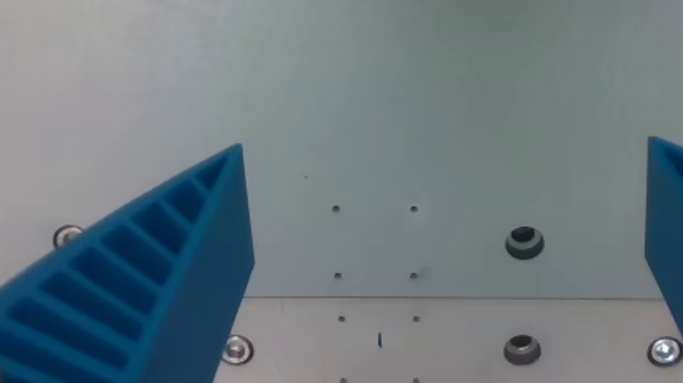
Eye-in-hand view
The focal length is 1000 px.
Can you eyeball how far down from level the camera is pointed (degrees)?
62°
